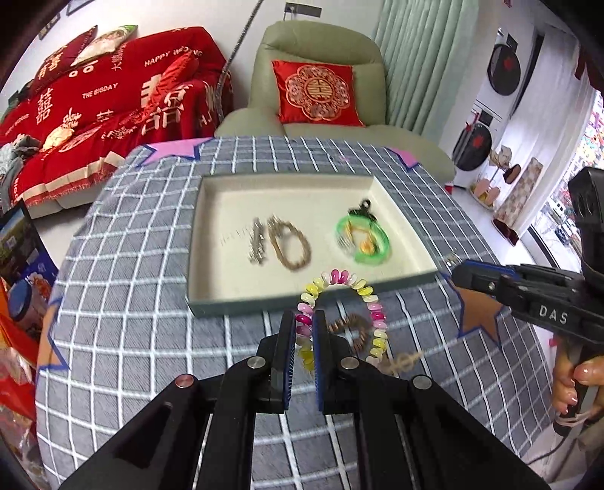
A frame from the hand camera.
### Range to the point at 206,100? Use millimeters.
699 mm

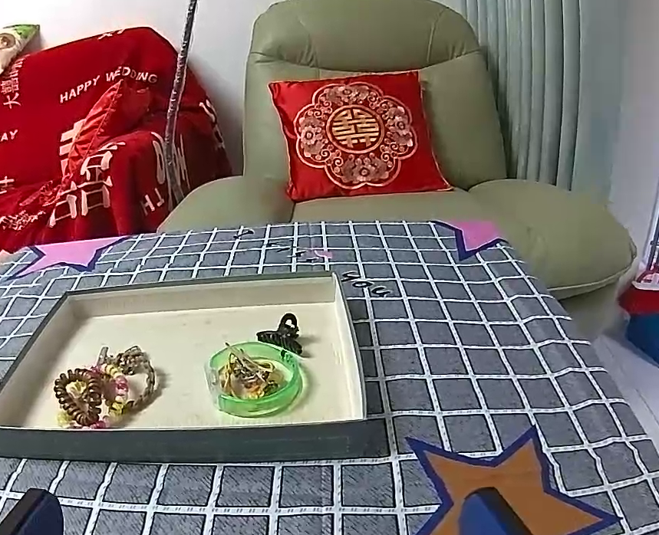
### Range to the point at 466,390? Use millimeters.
359 mm

